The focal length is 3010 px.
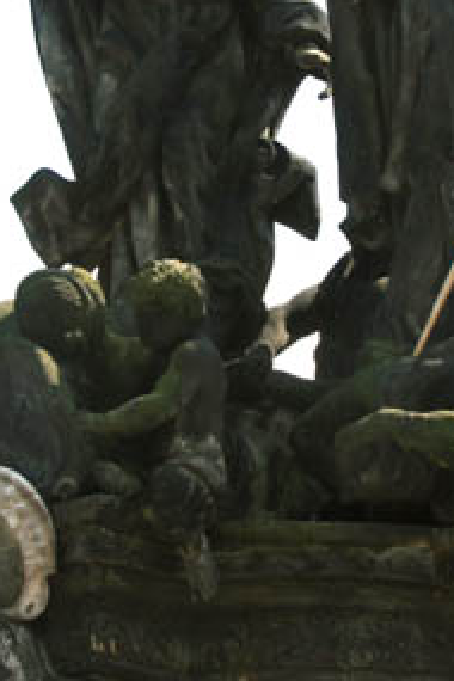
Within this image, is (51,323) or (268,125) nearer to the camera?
(51,323)

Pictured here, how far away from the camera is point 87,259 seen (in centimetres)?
1168

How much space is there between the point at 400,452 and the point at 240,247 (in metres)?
1.82

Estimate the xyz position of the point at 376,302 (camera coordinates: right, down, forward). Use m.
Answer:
(0.56, -0.14, 11.38)

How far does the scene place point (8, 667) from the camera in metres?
9.50

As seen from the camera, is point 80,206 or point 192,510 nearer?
point 192,510

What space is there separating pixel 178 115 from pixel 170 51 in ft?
0.83

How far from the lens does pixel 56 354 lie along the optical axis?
9.92m

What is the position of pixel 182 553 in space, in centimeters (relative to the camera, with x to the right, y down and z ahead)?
(-14, 67, 959)

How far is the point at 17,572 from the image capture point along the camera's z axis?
9546mm

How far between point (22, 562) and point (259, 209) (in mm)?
2507

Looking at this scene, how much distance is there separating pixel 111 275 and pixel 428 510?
6.95ft

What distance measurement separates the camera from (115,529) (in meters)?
9.56

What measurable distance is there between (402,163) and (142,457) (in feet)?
6.45

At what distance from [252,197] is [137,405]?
2057 mm

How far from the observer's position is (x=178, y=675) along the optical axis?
32.4 feet

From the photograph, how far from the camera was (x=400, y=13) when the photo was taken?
1132 cm

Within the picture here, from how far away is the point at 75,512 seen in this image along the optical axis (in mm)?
9536

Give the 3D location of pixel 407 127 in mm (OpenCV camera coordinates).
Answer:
(672, -792, 11197)

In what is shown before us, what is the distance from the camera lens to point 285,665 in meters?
9.89
